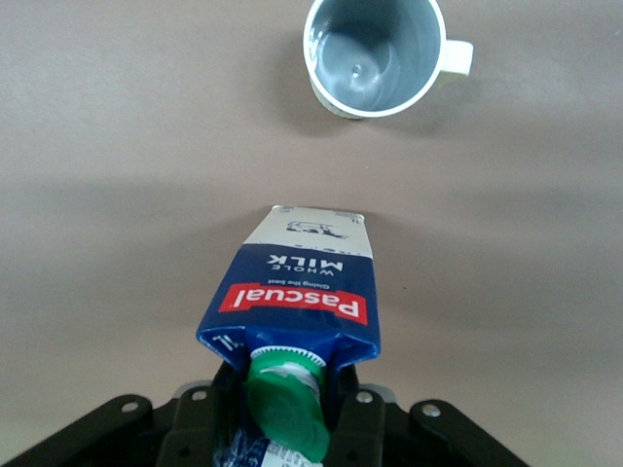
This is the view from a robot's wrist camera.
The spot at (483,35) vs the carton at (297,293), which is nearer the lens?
The carton at (297,293)
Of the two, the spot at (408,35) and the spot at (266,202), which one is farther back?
The spot at (266,202)
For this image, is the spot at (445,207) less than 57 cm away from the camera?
Yes
